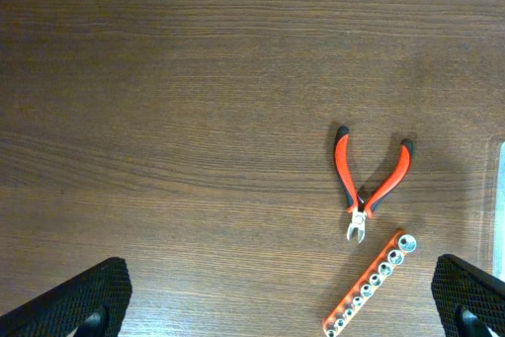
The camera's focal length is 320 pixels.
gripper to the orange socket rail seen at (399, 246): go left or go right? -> right
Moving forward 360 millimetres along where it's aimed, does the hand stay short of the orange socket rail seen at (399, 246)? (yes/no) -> no
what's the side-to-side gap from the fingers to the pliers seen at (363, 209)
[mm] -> 76 millimetres to the right
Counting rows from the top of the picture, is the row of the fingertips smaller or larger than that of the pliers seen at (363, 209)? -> larger
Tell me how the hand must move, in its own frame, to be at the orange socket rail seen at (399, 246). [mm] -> 108 millimetres to the right / 130 millimetres down / 160 millimetres forward
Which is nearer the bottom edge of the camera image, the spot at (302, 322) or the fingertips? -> the spot at (302, 322)
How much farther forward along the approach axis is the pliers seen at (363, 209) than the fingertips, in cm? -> roughly 18.5 centimetres
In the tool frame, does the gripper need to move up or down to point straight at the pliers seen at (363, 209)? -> down
